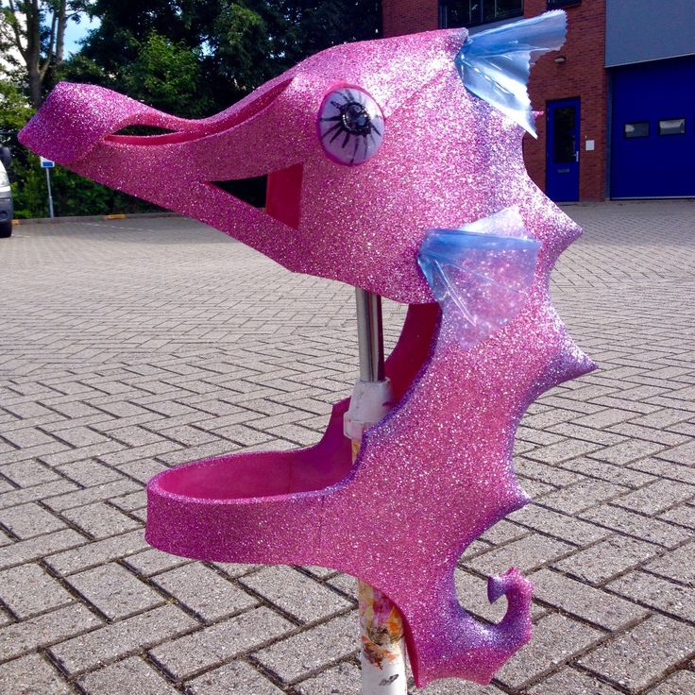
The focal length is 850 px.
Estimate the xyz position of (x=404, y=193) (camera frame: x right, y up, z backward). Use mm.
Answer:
(92, 248, -1360)

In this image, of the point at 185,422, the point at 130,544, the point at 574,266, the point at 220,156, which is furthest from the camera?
the point at 574,266

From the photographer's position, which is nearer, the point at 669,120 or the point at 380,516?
the point at 380,516

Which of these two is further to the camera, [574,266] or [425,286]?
[574,266]

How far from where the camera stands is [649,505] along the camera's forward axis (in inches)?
122

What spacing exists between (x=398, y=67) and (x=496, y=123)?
0.21 m

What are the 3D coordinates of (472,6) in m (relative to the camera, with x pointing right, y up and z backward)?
(3.35, 9.14, -22.66)

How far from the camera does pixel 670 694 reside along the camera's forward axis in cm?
201

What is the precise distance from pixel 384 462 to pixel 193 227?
19847 mm

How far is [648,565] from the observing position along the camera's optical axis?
2.65 m

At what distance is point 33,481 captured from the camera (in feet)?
11.6

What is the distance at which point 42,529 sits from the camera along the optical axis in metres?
3.07

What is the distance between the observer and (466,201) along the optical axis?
142 cm

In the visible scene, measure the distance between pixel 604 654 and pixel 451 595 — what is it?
2.92 feet

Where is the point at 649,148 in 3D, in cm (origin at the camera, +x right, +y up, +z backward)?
(727, 479, -2039)

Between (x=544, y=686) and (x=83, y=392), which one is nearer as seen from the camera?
(x=544, y=686)

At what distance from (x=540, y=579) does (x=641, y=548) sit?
1.36ft

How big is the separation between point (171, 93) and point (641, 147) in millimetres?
12087

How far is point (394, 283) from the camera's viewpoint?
1.35 metres

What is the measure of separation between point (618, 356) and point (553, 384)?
164 inches

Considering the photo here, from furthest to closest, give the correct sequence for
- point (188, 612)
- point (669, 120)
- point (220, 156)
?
1. point (669, 120)
2. point (188, 612)
3. point (220, 156)

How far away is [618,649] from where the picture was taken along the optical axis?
87.0 inches

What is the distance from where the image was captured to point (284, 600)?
2523 millimetres
